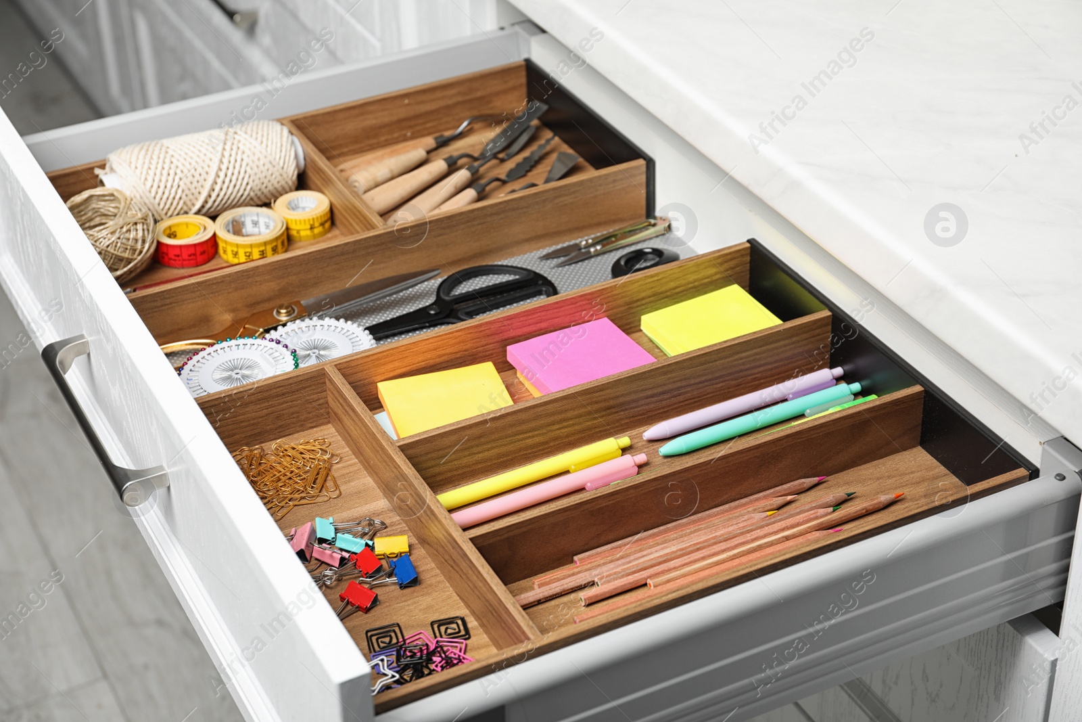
Q1. For my lab report, what is the width of the yellow highlighter? (in mm)
A1. 12 millimetres.

Q2. Longest visible extent of the mint green pen at (755, 420)? (in mm)
A2. 140 millimetres.

Q3. Distance of the wooden pencil at (698, 577) from the lens? (in mm)
A3. 1064 millimetres.

Q4. Determine whether the wooden drawer organizer at (558, 419) is wider than 200 millimetres.
A4. Yes.

Q5. Compute the real length of the yellow highlighter. (in mm)
A5. 130 millimetres.

Q6. Could a parallel gripper set to 100 millimetres close around the ball of white twine at (209, 170)?
A6. Yes.

Q7. How long is the ball of white twine at (209, 170) please? (in mm)
A7. 158 millimetres.

